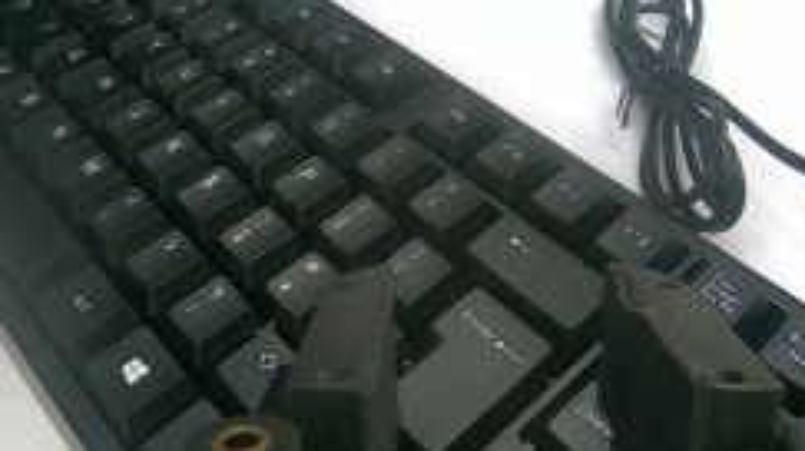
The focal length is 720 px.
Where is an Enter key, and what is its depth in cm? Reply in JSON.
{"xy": [482, 363], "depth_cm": 14.3}
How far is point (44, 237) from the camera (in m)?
0.17
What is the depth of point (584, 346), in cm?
14.8
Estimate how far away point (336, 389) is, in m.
0.07
